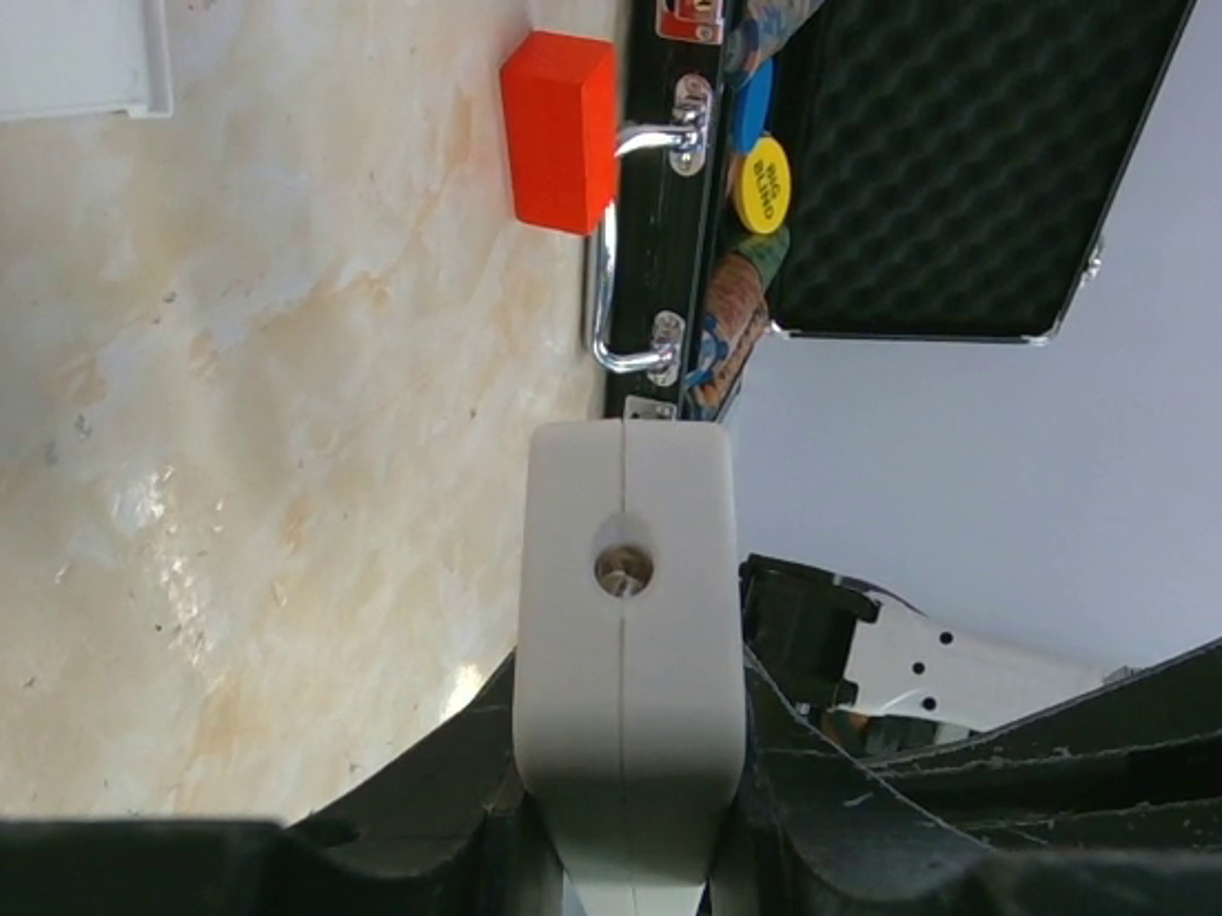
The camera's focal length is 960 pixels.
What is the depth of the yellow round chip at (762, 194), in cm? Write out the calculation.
True size ≈ 4.9 cm
Edges: (762, 138), (762, 233)
Apparent size = 233 − 138 = 95 px
Depth = focal length × true size ÷ apparent size = 960 × 4.9 ÷ 95 = 49.5 cm
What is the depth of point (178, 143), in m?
0.16
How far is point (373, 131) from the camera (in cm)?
21.7
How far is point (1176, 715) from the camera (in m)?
0.17
